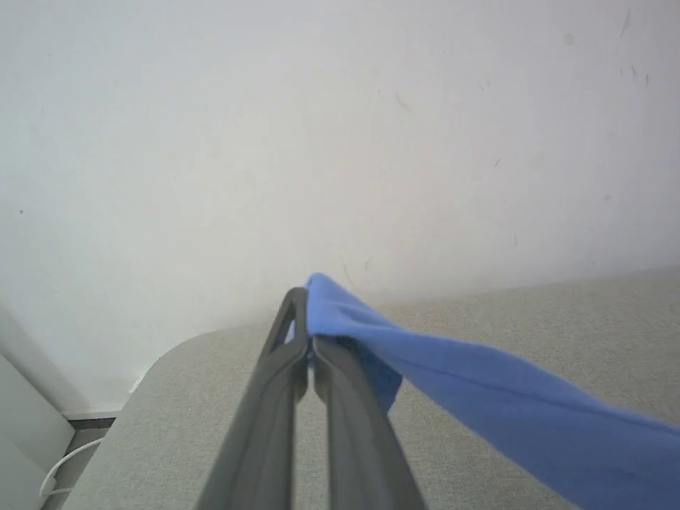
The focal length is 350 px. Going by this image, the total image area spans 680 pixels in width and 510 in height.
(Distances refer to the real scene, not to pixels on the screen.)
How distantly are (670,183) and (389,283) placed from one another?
41.9 centimetres

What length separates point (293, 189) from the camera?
518 mm

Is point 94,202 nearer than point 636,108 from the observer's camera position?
No

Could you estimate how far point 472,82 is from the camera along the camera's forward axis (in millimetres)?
433

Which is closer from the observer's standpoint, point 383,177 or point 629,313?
point 629,313

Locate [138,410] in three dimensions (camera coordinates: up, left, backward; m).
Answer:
(-0.181, 0.234, -0.394)

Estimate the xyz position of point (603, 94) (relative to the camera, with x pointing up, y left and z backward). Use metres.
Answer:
(0.200, -0.327, -0.432)

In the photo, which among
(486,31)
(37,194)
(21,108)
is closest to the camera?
(486,31)

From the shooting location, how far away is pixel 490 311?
0.411m

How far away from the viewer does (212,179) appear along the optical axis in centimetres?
51.5

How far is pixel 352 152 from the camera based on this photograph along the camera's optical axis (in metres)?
0.486

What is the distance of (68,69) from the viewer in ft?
1.440

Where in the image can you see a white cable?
(66, 457)

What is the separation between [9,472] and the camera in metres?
0.686

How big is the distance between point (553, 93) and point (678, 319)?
0.940 feet

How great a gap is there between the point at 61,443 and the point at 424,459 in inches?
40.95

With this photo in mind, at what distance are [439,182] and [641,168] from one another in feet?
0.888

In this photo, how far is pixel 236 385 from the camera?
386mm
